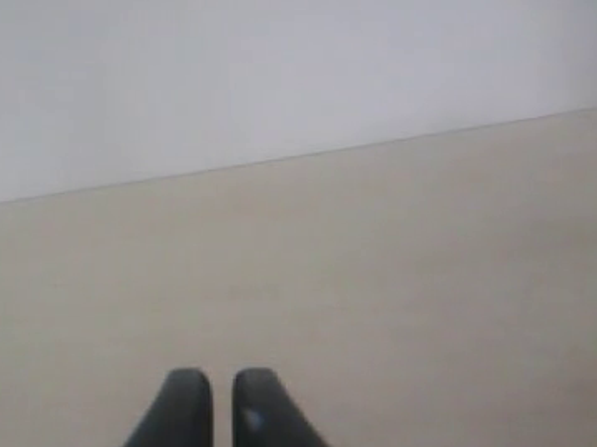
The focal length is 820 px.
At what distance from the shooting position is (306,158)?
70.8 cm

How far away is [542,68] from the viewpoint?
685 mm

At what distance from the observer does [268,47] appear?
0.67m

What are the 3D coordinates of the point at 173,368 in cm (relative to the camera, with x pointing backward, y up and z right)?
(-47.1, -8.4, -7.3)

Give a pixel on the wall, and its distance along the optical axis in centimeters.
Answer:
[228,27], 65.7 centimeters

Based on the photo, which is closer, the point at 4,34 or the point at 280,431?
the point at 280,431

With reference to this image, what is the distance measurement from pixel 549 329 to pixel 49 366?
11.46 inches

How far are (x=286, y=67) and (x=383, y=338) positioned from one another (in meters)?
0.29

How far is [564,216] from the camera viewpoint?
555 millimetres

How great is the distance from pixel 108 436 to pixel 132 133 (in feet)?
1.10

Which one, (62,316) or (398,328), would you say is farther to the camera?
(62,316)

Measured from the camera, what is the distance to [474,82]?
688 millimetres

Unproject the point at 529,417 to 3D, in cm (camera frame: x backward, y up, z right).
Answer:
(-39.6, -9.1, 10.8)

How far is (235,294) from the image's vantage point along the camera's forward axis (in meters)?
0.53

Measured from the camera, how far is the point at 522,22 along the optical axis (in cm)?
66.5

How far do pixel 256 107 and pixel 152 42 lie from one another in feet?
0.33

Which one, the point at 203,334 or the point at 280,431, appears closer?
the point at 280,431

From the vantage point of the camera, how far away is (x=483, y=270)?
0.51 m
